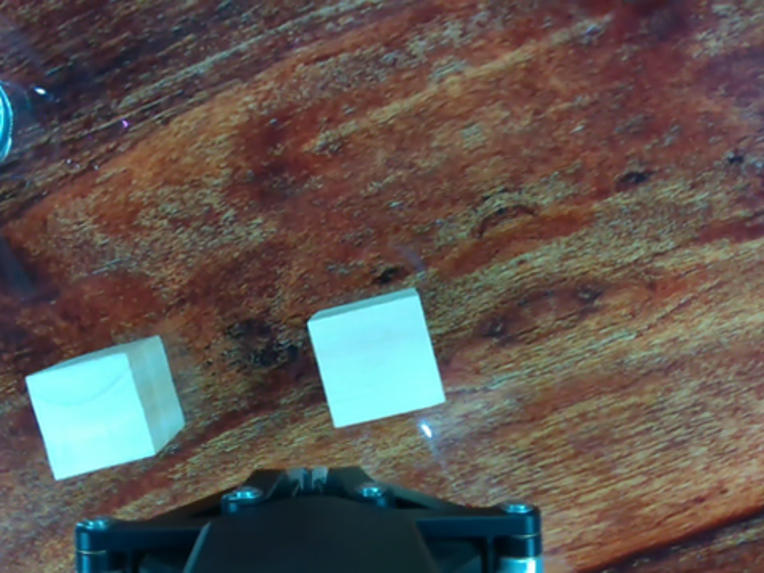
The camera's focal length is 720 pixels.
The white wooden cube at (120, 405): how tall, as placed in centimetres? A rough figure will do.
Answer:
approximately 6 centimetres
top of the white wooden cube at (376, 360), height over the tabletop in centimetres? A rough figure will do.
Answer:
approximately 6 centimetres
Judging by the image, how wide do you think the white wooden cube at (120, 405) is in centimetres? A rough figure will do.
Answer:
approximately 8 centimetres
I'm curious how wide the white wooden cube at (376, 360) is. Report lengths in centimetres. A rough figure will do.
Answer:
approximately 6 centimetres
